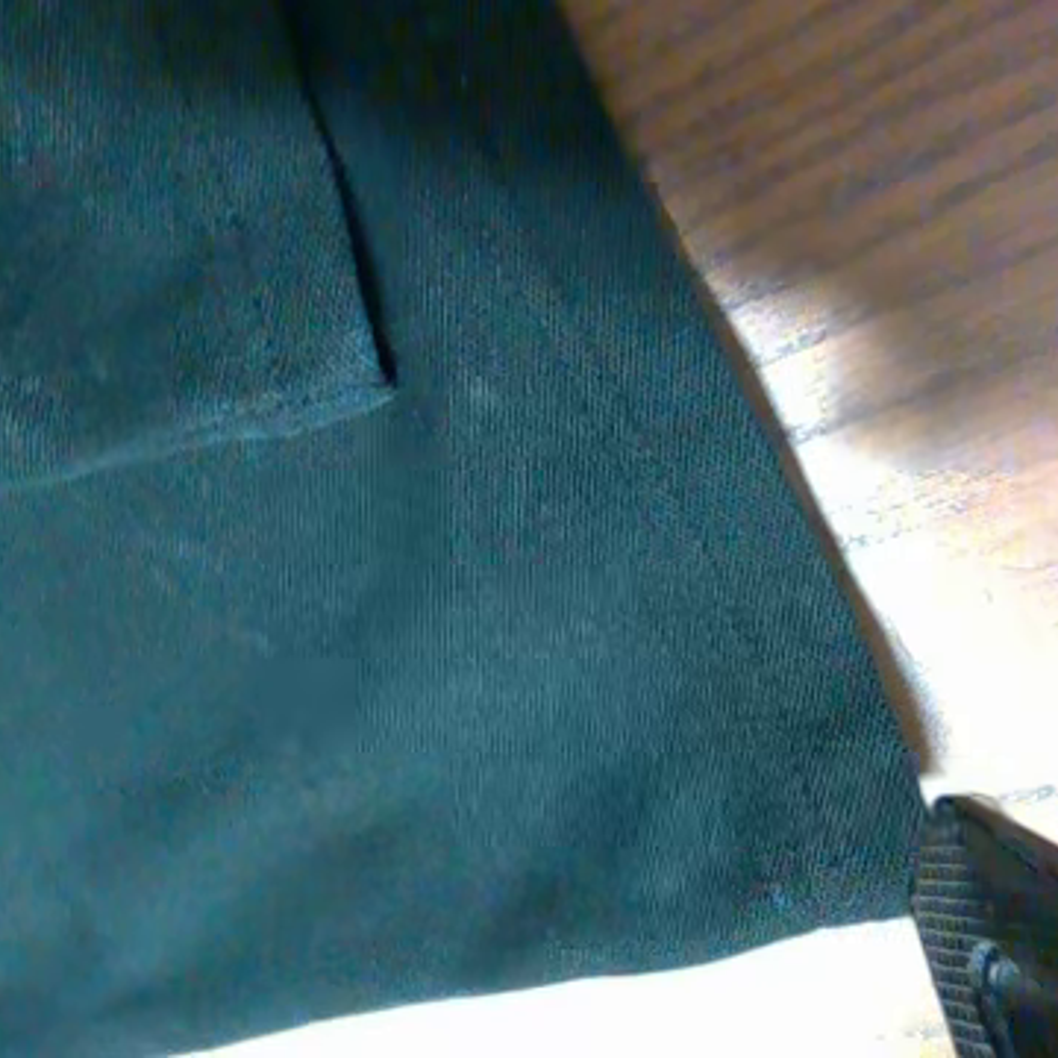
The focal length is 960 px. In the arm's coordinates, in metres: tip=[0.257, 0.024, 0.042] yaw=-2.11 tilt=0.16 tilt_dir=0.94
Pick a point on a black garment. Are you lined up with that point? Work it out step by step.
Black garment: pixel (386, 692)
Where the gripper would land: (503, 603)
Offset right in the picture: about -0.019 m
Offset up in the picture: about -0.019 m
Picture right, in the arm's axes = (cos(yaw), sin(yaw)) = (cos(-2.11), sin(-2.11)) = (-0.513, -0.858)
Picture up, in the arm's axes = (-sin(yaw), cos(yaw)) = (0.858, -0.513)
Move = offset right * picture right + offset up * picture up = -0.019 * (-0.513, -0.858) + (-0.019) * (0.858, -0.513) = (-0.007, 0.026) m
New position = tip + move = (0.257, 0.024) + (-0.007, 0.026) = (0.250, 0.050) m
Distance to move = sqrt((-0.007)^2 + 0.026^2) = 0.027 m
Lined up (within 0.02 m)? 0.027 >= 0.02, so no
